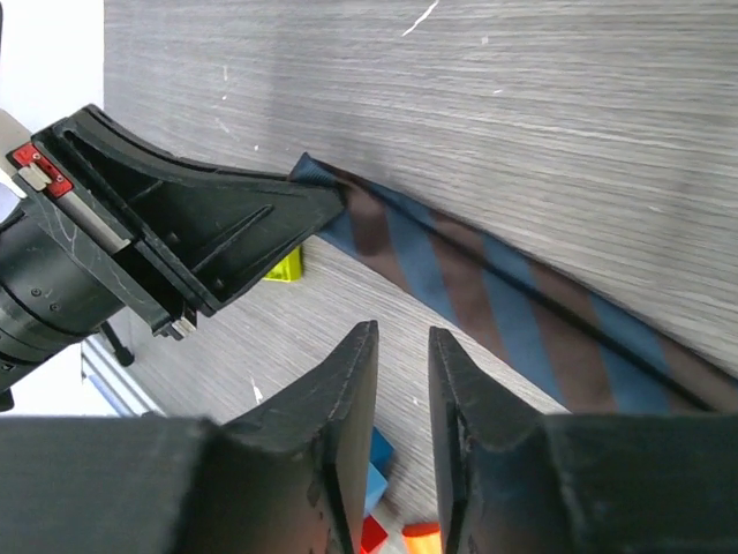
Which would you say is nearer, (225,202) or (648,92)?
(648,92)

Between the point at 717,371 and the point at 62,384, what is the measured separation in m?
0.775

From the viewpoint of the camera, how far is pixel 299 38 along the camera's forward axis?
1.038 ft

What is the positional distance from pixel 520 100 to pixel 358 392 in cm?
17.4

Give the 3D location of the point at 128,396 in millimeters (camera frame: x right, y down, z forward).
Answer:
(-281, 140, 607)

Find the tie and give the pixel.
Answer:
[495, 300]

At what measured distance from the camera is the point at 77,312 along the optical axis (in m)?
0.227

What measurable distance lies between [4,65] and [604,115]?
24.41 inches

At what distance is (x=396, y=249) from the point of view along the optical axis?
0.253m

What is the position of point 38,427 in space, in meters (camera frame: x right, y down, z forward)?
(-0.022, 0.010, 0.035)

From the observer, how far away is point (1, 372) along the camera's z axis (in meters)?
0.229

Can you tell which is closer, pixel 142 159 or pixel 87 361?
pixel 142 159

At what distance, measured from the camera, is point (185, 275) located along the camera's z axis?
22.9cm

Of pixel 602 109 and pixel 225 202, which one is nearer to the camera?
pixel 602 109

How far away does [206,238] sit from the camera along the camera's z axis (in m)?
0.240

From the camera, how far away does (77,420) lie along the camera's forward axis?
0.036 meters

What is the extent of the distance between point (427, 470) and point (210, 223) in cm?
17.9

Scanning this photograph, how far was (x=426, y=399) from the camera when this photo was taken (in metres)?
0.277
